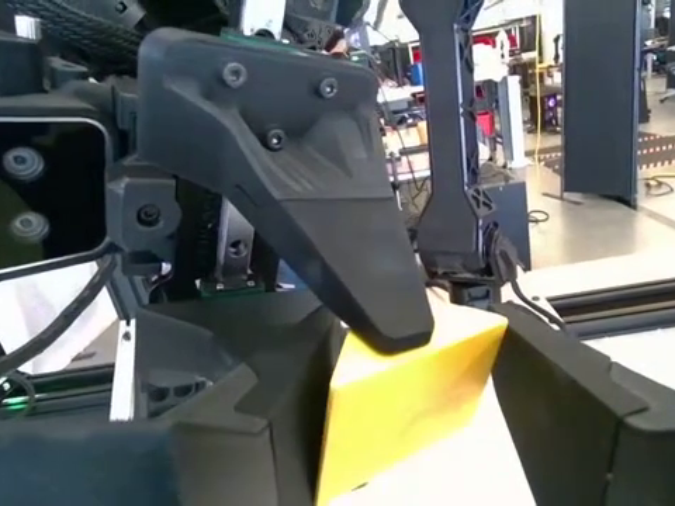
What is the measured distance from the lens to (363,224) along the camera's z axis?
0.287ft

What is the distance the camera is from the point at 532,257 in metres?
2.641

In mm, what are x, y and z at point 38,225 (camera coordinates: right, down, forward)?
(-79, -7, 126)

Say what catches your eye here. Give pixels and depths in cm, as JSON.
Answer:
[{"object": "yellow block", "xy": [409, 380], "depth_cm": 7.2}]

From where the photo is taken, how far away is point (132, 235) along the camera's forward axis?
13.1 cm

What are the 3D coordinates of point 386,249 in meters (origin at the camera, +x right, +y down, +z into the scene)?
(0.009, -0.001, 0.085)

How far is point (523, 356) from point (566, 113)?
3.629 meters

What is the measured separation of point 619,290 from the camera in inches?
19.83

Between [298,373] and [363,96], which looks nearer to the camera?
[298,373]

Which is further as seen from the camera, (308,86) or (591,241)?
(591,241)

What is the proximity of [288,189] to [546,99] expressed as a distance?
15.437 ft

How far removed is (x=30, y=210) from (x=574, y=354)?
132mm

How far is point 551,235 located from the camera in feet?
9.457

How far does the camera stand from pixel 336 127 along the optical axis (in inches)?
4.36

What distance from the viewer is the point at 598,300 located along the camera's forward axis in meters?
0.497

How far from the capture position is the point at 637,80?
9.049 feet

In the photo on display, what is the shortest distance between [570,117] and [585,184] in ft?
1.688

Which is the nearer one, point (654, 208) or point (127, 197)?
point (127, 197)
